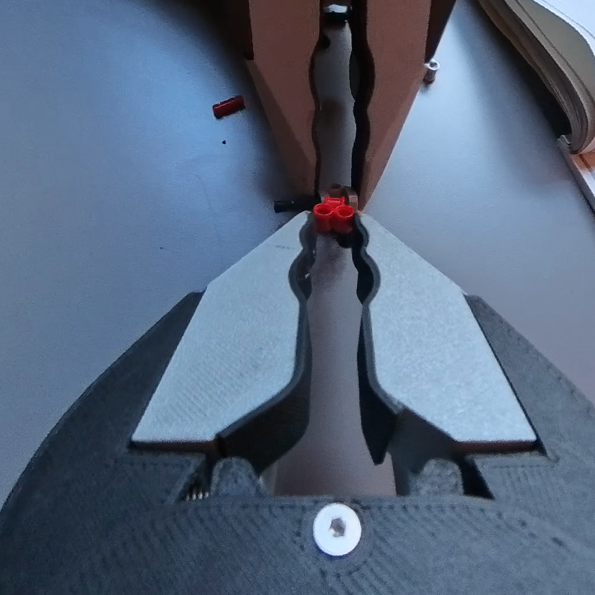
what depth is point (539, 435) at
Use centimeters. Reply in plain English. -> From where the picture was taken, point (539, 435) is about 6.4 centimeters away.
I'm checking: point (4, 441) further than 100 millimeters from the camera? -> yes
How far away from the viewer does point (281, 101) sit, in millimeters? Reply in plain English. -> The camera sees point (281, 101) at a depth of 142 millimeters.
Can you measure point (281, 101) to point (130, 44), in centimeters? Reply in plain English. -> In the real scene, point (281, 101) and point (130, 44) are separated by 11.4 centimeters, point to point.
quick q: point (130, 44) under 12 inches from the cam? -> yes
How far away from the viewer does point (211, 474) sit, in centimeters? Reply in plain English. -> The distance from the camera to point (211, 474) is 6.7 centimeters.
